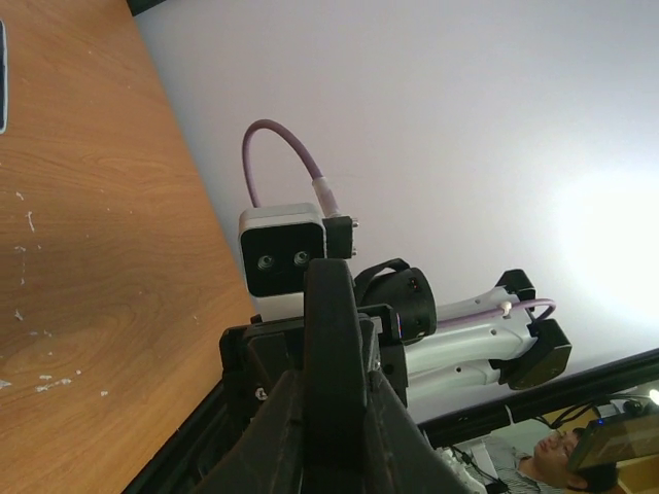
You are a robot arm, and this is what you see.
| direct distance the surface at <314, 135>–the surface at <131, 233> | 413 mm. |
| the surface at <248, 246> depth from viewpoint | 195 mm. |
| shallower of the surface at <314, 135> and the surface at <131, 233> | The surface at <131, 233>. |
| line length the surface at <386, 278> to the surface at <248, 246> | 152 mm. |
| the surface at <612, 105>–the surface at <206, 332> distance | 784 mm. |
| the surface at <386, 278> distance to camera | 319 mm. |
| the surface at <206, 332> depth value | 569 mm. |
